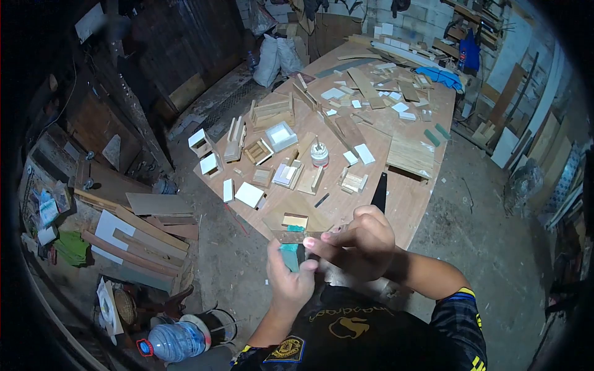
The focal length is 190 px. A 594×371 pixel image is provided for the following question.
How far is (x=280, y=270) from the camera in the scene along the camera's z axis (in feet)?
0.779

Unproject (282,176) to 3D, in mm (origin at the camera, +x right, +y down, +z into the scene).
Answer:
(-113, -73, 874)

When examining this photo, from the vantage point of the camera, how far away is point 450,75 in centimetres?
105.3

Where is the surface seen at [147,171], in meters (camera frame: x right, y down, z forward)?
(-2.673, -0.337, 2.340)

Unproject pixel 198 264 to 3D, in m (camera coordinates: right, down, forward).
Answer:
(-1.025, 0.679, 1.484)

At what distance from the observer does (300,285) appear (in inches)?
9.54

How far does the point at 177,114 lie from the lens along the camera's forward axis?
268.7 centimetres

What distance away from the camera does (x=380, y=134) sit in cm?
97.0

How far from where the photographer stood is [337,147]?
944mm

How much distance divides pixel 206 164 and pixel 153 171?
8.064ft

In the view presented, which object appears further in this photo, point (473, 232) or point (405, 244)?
point (473, 232)

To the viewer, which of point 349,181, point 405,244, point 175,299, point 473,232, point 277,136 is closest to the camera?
point 405,244

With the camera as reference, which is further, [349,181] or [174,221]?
[174,221]

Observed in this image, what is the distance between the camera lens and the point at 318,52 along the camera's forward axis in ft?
8.142

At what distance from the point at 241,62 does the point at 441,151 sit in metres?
4.583

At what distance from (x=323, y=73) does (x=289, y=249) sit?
1440mm

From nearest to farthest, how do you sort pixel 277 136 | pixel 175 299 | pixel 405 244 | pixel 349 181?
pixel 405 244, pixel 349 181, pixel 277 136, pixel 175 299

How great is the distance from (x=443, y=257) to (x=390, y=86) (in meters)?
1.496

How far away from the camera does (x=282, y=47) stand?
209.8 centimetres

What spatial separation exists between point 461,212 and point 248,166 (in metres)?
1.940

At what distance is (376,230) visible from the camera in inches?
7.98

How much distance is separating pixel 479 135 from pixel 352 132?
217.8 centimetres

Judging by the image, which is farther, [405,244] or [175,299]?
[175,299]
